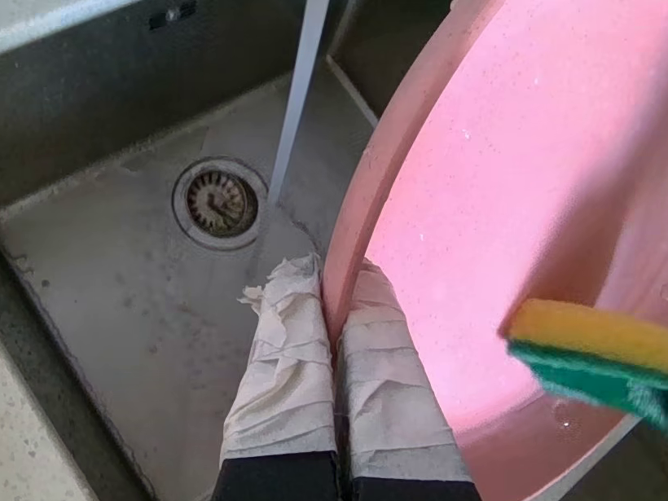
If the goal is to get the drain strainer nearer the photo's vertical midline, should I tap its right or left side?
left
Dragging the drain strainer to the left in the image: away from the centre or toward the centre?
away from the centre
